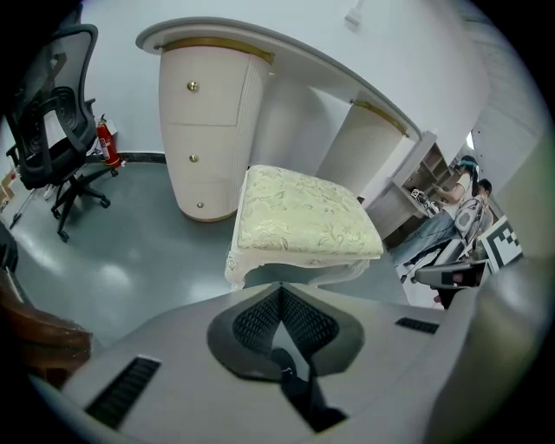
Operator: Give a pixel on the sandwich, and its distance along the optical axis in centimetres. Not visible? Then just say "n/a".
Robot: n/a
Operator: What's the length of the vector from the point at 372,150 to the stool seen at 303,220? Not visible? Then just say "n/a".
Robot: about 50.7 centimeters
Operator: camera to the point at 389,173 distance pls
Robot: about 96.8 centimeters
Operator: Is the point at 282,227 farther from the camera than the point at 207,182, or is it the other way around?
Robot: the point at 207,182
